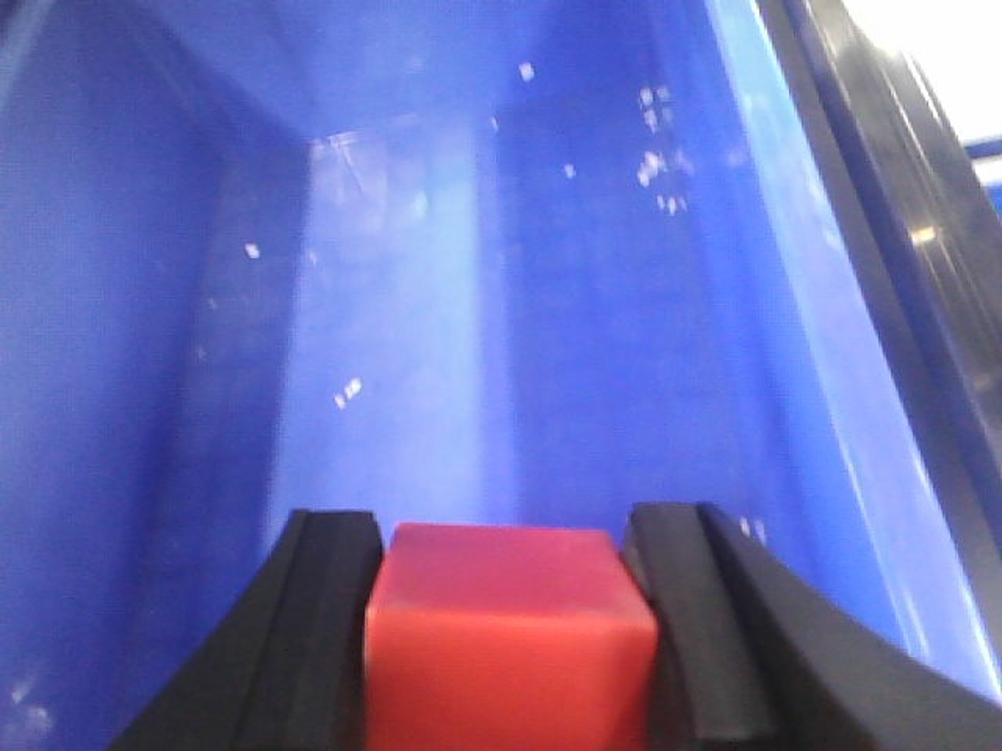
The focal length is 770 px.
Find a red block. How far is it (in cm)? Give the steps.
Location: (512, 634)
Opposite edges: (367, 637), (655, 637)
Apparent size = 655 − 367 = 288 px
Physical size ≈ 3.1 cm
Depth = focal length × physical size ÷ apparent size = 770 × 3.1 ÷ 288 = 8.3 cm
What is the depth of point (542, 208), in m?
0.49
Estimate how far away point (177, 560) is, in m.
0.41
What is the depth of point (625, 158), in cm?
50.0
